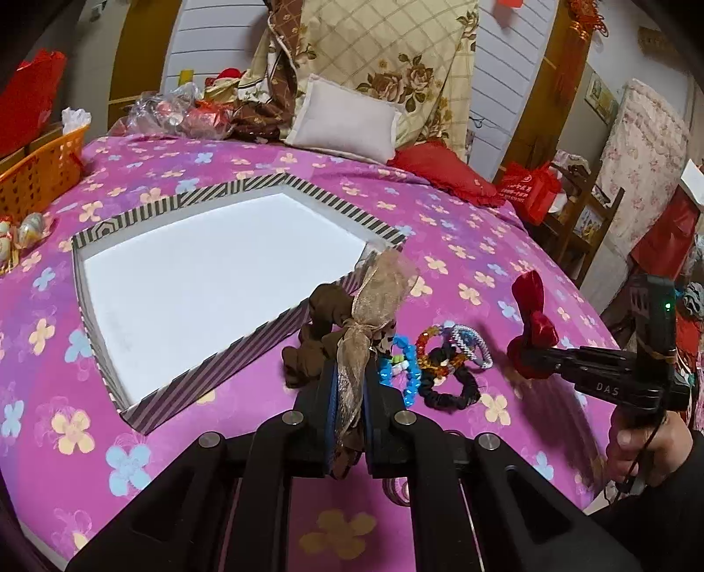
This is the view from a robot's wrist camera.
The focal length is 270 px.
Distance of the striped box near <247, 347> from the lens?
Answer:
17 cm
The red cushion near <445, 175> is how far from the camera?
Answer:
78 cm
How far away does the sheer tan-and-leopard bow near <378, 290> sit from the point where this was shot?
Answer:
13 cm
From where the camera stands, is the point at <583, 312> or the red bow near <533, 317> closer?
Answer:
the red bow near <533, 317>
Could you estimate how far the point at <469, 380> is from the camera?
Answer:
22 cm
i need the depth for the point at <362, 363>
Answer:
11 cm
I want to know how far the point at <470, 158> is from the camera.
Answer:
119 cm
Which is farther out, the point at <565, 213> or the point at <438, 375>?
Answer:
the point at <565, 213>
